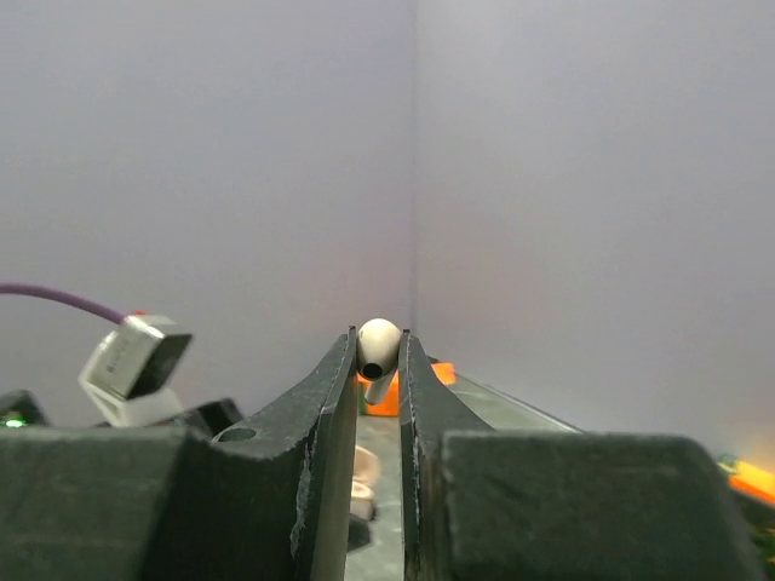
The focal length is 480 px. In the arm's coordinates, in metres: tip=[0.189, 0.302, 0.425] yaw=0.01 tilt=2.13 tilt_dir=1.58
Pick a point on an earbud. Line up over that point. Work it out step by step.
Earbud: at (378, 335)
Where the gripper would land: (380, 380)
Gap right in the image ≈ 0.001 m
Gap up in the image ≈ -0.011 m, ignoring height (the point only appears above the landing spot because of the viewpoint)
Image right, in the arm's axes = (cos(yaw), sin(yaw)) = (cos(0.01), sin(0.01)) = (1.000, 0.010)
Image up, in the arm's axes = (-sin(yaw), cos(yaw)) = (-0.010, 1.000)
Move = gap right × image right + gap up × image up = 0.001 × (1.000, 0.010) + (-0.011) × (-0.010, 1.000) = (0.001, -0.011) m
Goal = tip + move = (0.189, 0.302) + (0.001, -0.011) = (0.190, 0.291) m
Distance to move = √(0.001² + (-0.011)²) = 0.011 m
Lined up before moving (within 0.02 m)? 0.011 < 0.02, so yes
